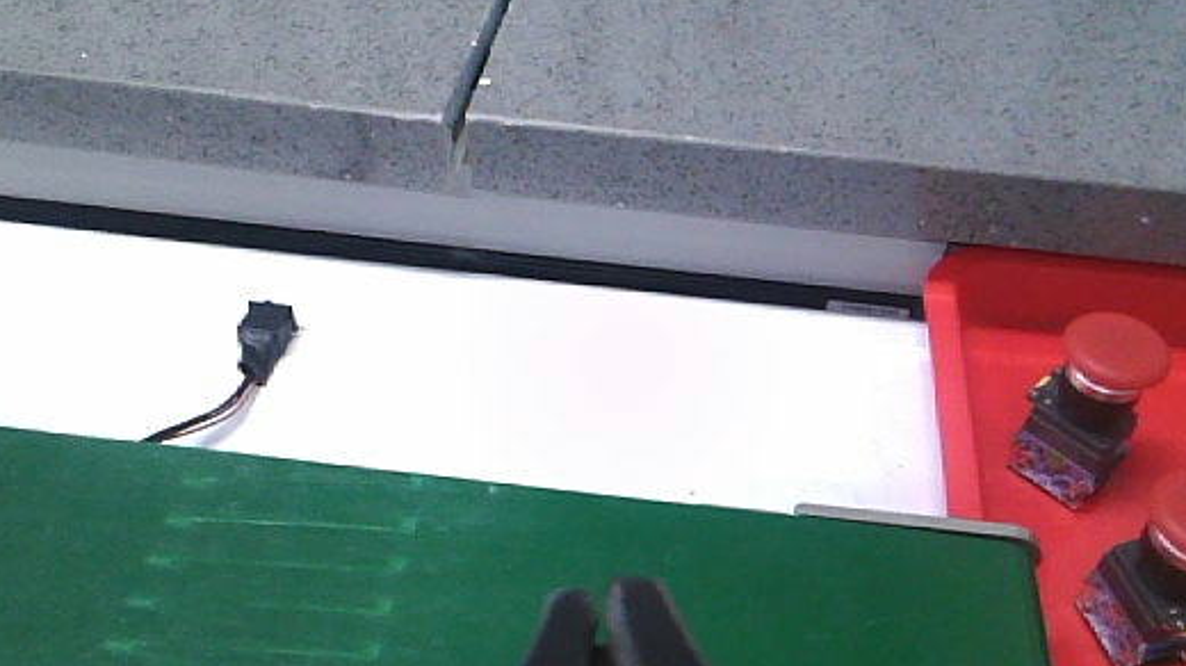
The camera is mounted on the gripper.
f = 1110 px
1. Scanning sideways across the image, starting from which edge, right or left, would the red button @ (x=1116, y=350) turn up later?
Left
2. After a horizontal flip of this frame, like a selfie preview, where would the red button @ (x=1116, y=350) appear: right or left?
Left
